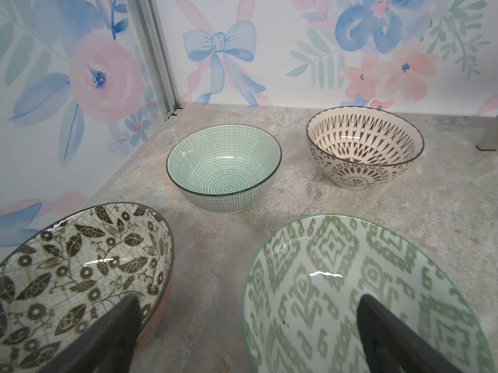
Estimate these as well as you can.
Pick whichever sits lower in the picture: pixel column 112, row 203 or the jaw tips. the jaw tips
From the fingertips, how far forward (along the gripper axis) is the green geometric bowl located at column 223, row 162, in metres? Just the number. 0.183
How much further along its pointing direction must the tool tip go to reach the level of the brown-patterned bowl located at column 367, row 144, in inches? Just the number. 8.1
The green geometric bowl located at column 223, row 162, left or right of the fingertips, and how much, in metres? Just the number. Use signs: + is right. -0.029
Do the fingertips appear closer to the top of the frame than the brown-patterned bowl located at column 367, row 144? no
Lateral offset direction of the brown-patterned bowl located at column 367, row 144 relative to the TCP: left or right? right
